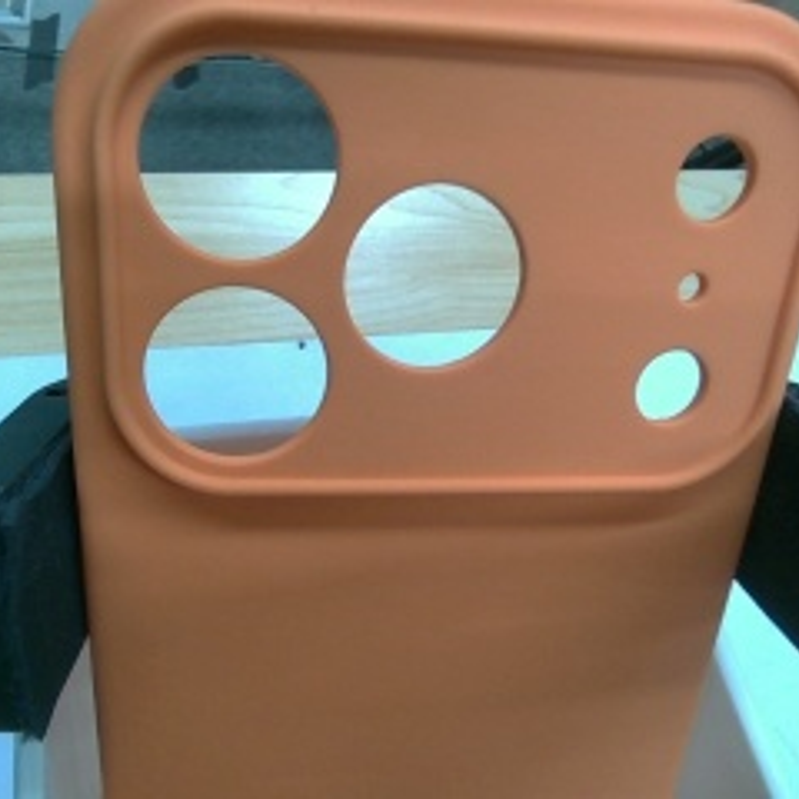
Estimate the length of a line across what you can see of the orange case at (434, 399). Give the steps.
Physical size: about 7.5 cm
Edge pixels: (71, 399), (777, 399)
Size in pixels = 777 - 71 = 706 px
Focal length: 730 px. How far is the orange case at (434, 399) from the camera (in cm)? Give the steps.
Depth = focal length * physical size / size in pixels = 730 * 7.5 / 706 = 7.8 cm
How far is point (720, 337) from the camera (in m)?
0.076
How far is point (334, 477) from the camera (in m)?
0.077
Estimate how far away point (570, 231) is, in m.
0.071
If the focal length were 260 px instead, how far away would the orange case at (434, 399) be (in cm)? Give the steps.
Depth = focal length * physical size / size in pixels = 260 * 7.5 / 706 = 2.8 cm
